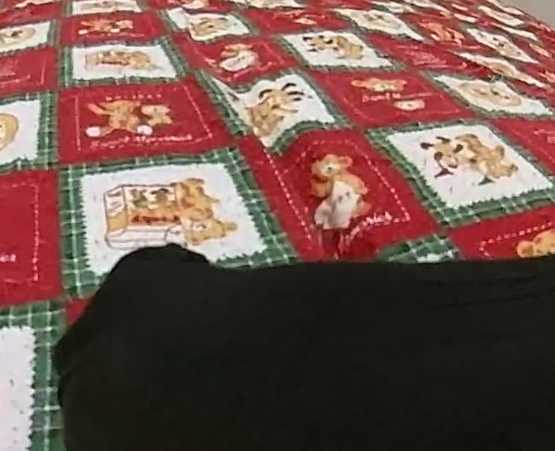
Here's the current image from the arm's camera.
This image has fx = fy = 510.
[request] How much distance lies between the spot at pixel x=93, y=130 and the spot at pixel x=417, y=301, point to point? Report lengths in millimetres. Just the number.
[reply] 196
[request] what depth is the spot at pixel x=93, y=130 at
Report lengths in millimetres. Just the number.
[reply] 269
[request] Which of the spot at pixel x=459, y=268 and the spot at pixel x=542, y=448 is the camera farther from?
[reply] spot at pixel x=459, y=268
[request] Tell me if the spot at pixel x=376, y=0 is farther away than the spot at pixel x=417, y=301.
[reply] Yep.
[request] What's the 3D distance the spot at pixel x=376, y=0 to the spot at pixel x=462, y=157? Report lengths in millimetres. Just the number.
[reply] 423
